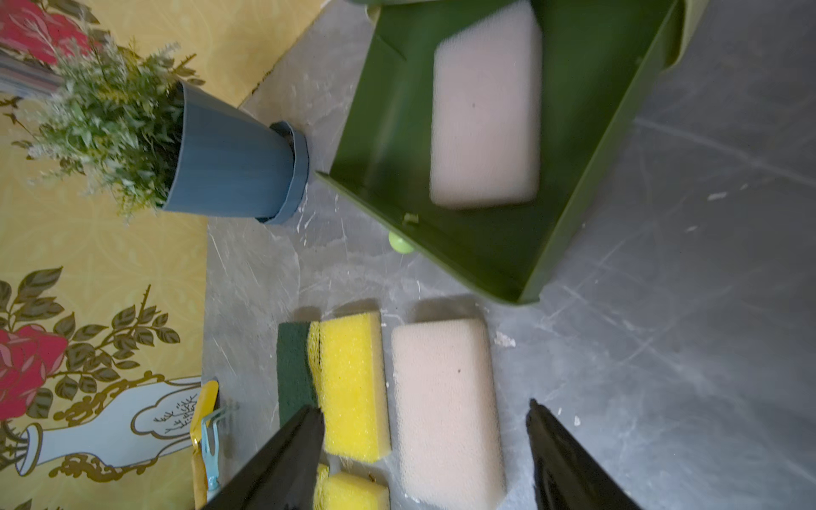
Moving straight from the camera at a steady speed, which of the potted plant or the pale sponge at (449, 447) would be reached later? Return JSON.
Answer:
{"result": "the potted plant"}
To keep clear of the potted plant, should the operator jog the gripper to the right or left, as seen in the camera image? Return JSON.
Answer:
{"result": "right"}
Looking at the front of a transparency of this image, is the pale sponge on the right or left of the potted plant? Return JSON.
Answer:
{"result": "right"}
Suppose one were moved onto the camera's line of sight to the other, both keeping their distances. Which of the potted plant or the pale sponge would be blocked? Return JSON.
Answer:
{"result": "the potted plant"}
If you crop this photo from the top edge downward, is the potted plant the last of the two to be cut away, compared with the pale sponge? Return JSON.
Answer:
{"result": "no"}
